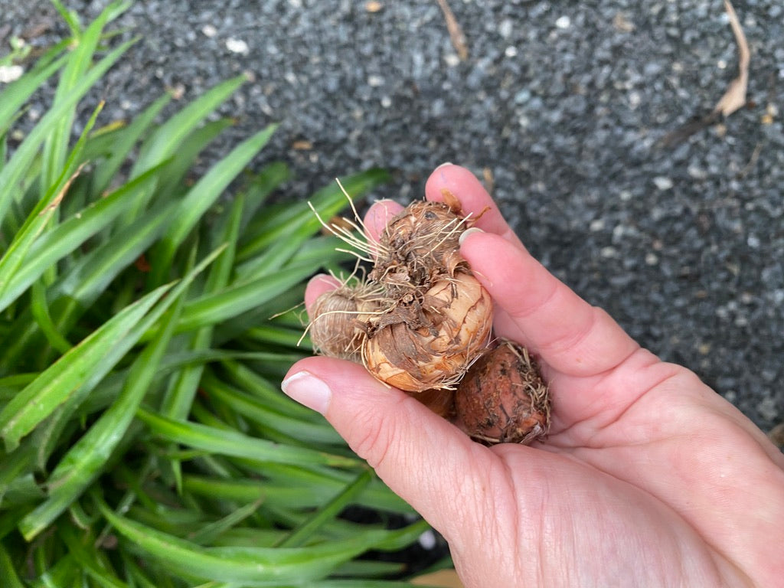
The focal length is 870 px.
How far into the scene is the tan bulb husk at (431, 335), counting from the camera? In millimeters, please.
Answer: 202 mm.
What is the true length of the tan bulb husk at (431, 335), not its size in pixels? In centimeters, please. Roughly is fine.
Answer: 3 cm.
